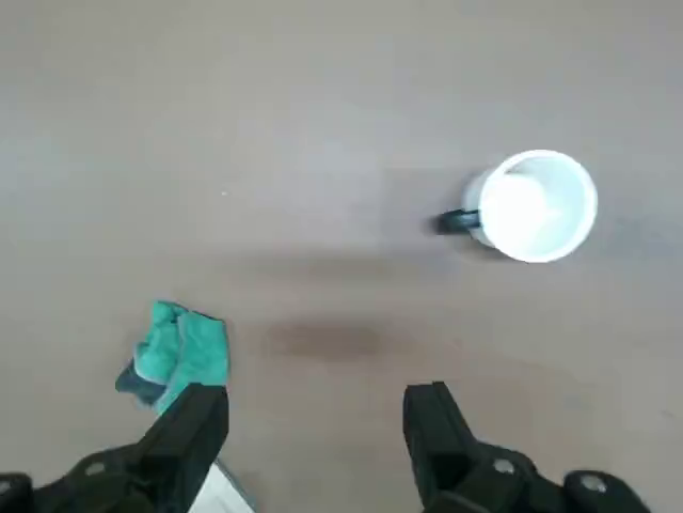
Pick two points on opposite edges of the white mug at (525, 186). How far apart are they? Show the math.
True span ≈ 9.2 cm
Edges: (502, 254), (538, 149)
Span in the image = √((538 - 502)² + (254 - 149)²) = 111 px
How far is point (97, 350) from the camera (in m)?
0.471
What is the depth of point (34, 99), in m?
0.438
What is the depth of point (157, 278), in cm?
45.9
